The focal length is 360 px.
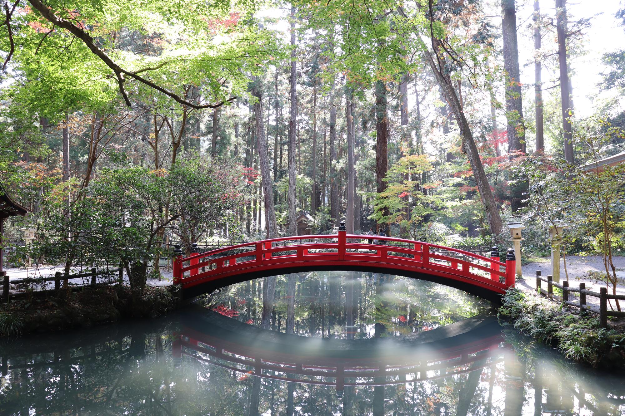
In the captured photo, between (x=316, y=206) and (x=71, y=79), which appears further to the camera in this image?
(x=316, y=206)

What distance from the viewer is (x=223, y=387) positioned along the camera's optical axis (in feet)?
17.8

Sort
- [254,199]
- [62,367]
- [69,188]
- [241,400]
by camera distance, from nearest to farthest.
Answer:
1. [241,400]
2. [62,367]
3. [69,188]
4. [254,199]

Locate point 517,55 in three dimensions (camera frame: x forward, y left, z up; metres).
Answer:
(14.58, -8.32, 6.22)

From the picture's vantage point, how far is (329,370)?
20.4 feet

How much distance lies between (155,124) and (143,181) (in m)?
3.60

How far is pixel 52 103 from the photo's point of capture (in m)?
6.95

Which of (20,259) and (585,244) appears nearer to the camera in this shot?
(585,244)

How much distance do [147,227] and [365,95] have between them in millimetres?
11650

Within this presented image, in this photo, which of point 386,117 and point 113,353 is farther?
point 386,117

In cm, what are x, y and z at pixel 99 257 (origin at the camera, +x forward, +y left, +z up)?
(722, 428, -101)

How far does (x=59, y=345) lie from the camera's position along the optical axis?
6.75 meters

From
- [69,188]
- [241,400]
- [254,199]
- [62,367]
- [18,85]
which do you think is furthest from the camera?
[254,199]

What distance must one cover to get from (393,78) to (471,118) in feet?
25.7

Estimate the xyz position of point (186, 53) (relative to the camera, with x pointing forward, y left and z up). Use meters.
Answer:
(6.75, 2.37, 2.91)

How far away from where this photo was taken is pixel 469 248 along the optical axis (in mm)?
12922

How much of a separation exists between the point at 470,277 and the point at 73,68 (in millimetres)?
9117

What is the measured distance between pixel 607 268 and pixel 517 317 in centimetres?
209

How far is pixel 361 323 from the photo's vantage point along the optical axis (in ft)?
28.6

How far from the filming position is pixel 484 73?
9.45 meters

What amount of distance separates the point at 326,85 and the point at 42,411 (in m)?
7.24

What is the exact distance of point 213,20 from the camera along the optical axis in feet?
28.1

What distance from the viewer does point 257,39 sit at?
280 inches
